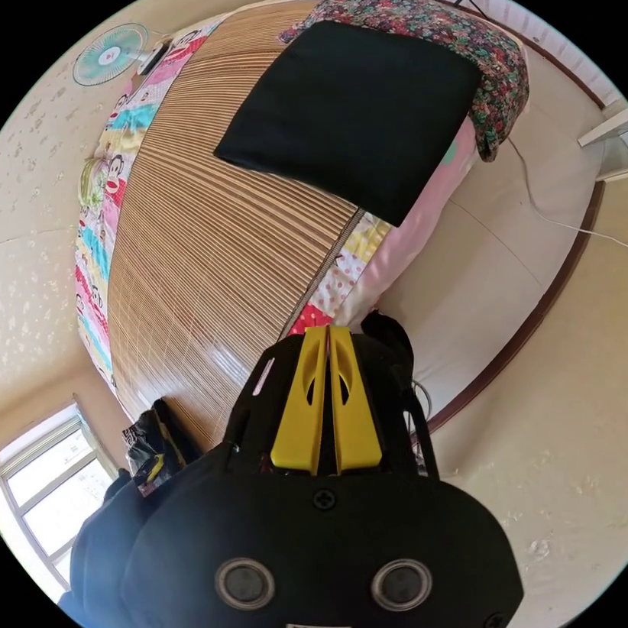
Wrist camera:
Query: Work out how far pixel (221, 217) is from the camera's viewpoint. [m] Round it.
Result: It's 0.35 metres away.
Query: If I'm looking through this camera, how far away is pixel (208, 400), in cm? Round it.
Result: 48 centimetres from the camera.
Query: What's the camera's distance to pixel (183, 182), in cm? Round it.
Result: Maybe 37 centimetres.
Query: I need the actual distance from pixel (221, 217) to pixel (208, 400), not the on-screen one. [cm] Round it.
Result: It comes to 42 centimetres.
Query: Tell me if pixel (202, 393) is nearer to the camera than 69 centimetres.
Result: Yes.
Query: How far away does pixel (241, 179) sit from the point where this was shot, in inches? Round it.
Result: It's 12 inches away.
